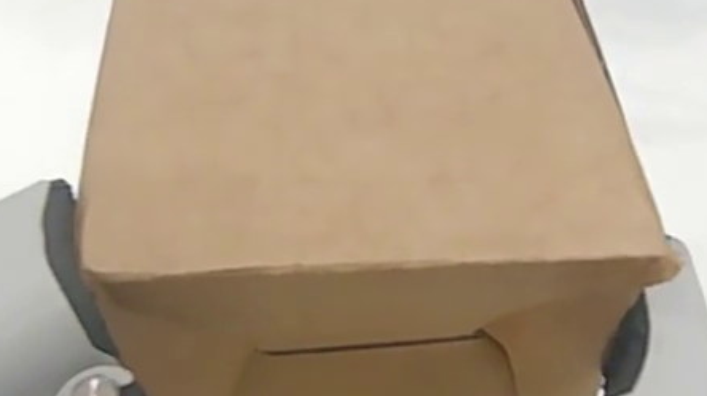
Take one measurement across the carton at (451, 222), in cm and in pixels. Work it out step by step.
Physical size: about 7.6 cm
Endpoints: (75, 227), (661, 220)
Size in pixels = sqrt((661 - 75)^2 + (227 - 220)^2) = 586 px
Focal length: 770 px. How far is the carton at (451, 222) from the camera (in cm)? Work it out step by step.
Distance = focal length * physical size / size in pixels = 770 * 7.6 / 586 = 10.0 cm
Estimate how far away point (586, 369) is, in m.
0.120
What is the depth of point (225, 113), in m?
0.109
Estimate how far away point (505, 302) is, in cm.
10.3
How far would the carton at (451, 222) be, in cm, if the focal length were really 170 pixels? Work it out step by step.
Distance = focal length * physical size / size in pixels = 170 * 7.6 / 586 = 2.2 cm
